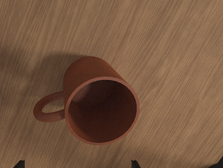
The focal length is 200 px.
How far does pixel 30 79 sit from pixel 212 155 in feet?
1.125

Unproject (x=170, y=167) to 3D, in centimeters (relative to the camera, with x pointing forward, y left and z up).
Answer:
(36.7, -10.4, -14.9)

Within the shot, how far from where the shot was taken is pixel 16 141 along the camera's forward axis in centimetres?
27.6

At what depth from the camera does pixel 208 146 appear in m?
0.371

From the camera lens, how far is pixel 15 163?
0.288 metres

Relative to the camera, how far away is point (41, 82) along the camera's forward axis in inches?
10.09

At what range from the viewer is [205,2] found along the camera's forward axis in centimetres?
27.8

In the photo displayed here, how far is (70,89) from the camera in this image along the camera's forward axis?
7.40 inches

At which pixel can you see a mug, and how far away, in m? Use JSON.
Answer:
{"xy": [94, 103], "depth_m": 0.282}

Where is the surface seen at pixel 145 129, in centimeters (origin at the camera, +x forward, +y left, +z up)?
(32.5, -5.4, -7.3)

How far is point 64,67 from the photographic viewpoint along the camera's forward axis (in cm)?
25.8

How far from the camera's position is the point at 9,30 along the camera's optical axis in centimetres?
22.5
